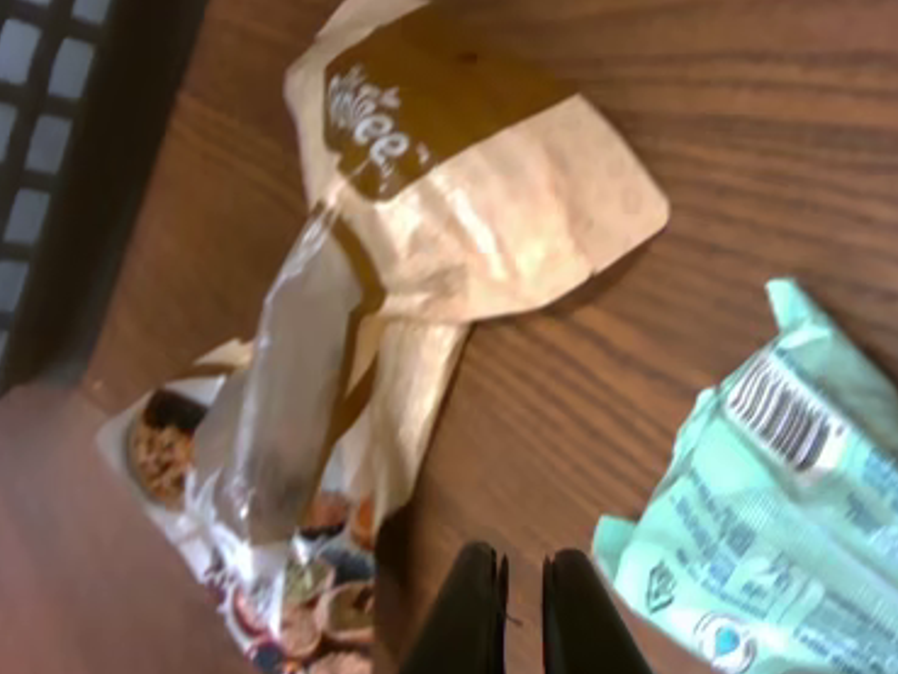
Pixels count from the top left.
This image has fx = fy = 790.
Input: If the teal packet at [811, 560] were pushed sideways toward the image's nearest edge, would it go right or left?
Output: right
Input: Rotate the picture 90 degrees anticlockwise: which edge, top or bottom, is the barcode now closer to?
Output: top
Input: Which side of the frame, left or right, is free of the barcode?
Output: left
